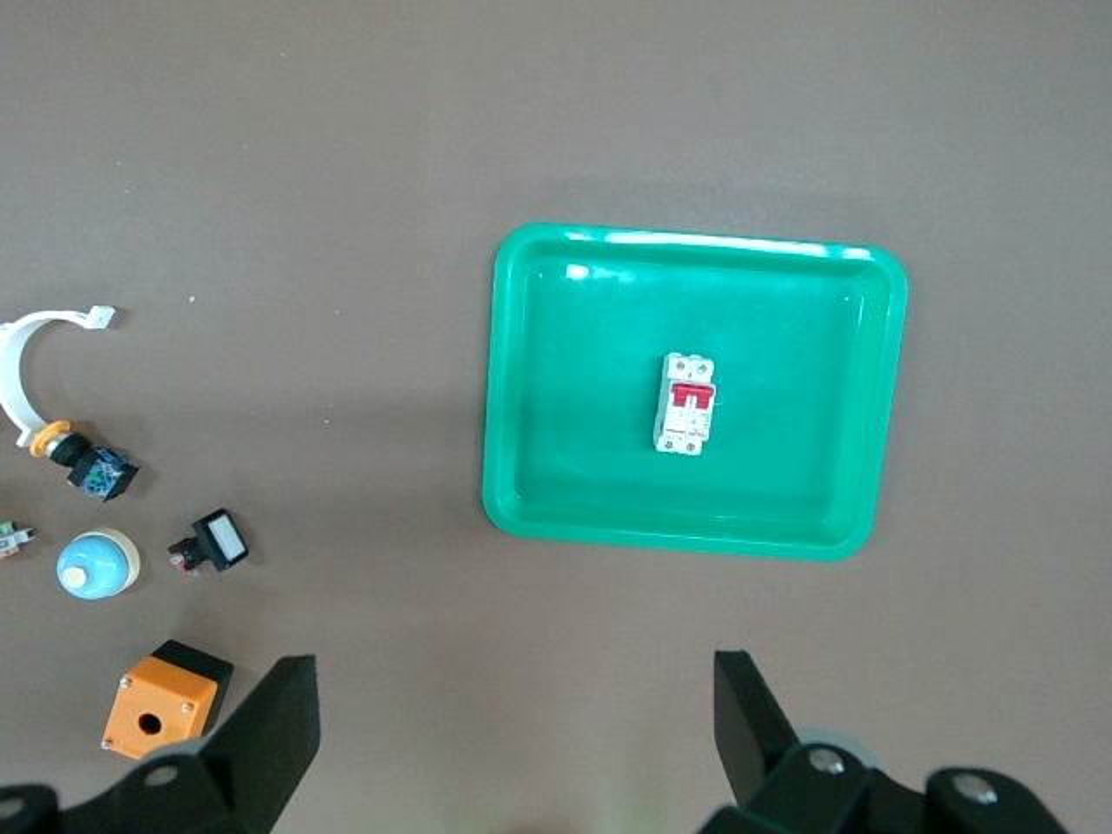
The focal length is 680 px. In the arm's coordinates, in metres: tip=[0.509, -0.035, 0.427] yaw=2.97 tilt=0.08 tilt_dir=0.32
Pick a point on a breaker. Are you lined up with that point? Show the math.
Breaker: at (683, 402)
Where the gripper would land: (576, 412)
Offset right in the picture ≈ 0.085 m
Offset up in the picture ≈ 0.017 m
Picture right, in the arm's axes = (cos(yaw), sin(yaw)) = (cos(2.97), sin(2.97)) = (-0.985, 0.171)
Picture up, in the arm's axes = (-sin(yaw), cos(yaw)) = (-0.171, -0.985)
Move = offset right × picture right + offset up × picture up = 0.085 × (-0.985, 0.171) + 0.017 × (-0.171, -0.985) = (-0.087, -0.002) m
New position = tip + move = (0.509, -0.035) + (-0.087, -0.002) = (0.422, -0.037) m
Distance to move = √((-0.087)² + (-0.002)²) = 0.087 m
Lined up (within 0.02 m)? 0.087 ≥ 0.02, so no
